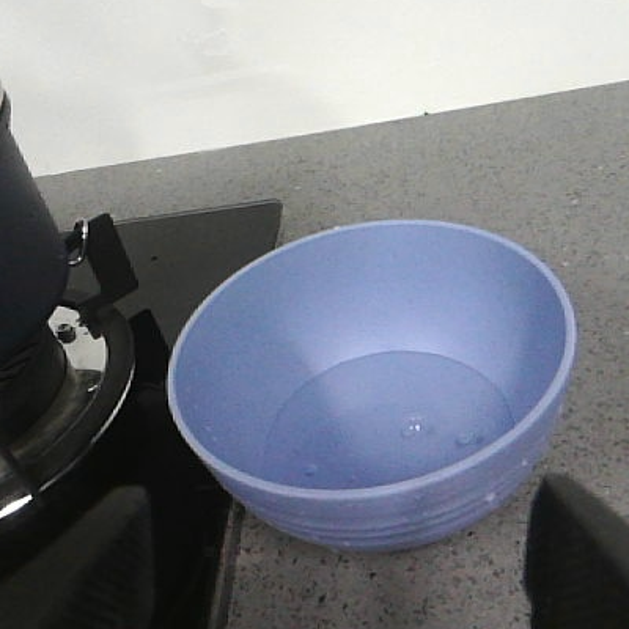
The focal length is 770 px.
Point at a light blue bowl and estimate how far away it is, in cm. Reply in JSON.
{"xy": [368, 381], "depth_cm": 35.2}
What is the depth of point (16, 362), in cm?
34.8
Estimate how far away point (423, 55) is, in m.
0.561
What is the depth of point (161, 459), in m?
0.348
